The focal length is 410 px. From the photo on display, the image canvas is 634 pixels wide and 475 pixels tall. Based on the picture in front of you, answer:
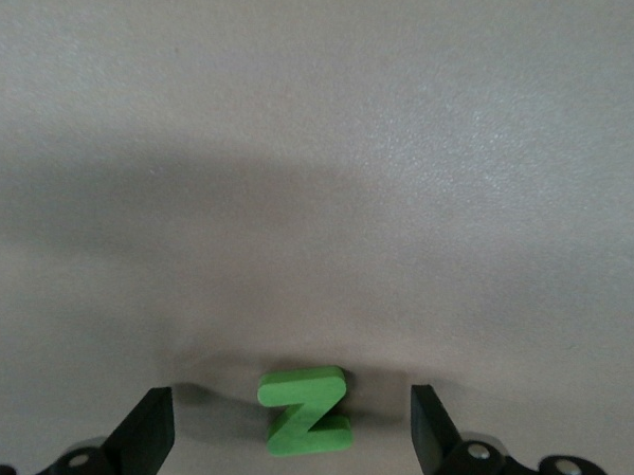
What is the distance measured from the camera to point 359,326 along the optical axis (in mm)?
147

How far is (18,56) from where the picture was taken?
131 mm

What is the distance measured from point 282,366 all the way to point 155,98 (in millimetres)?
102

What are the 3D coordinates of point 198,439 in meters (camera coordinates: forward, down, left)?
(0.152, 0.076, 0.045)

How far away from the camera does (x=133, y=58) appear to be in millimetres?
132

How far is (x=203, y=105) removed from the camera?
13.5 cm

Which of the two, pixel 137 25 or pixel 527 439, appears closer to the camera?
pixel 137 25

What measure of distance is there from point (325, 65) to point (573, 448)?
171 millimetres

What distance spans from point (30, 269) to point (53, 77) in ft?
0.21

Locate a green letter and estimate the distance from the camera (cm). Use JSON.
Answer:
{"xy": [304, 412], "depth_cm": 14.3}

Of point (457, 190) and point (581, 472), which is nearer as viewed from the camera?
point (581, 472)

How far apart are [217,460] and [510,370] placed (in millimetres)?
116

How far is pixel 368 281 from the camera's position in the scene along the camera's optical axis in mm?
145

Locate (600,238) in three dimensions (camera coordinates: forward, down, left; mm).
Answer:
(145, 0, -102)

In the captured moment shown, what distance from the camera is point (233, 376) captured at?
0.15m

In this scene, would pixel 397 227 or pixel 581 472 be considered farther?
pixel 397 227

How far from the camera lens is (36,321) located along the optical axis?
144mm

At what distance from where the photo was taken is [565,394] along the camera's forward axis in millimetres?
154
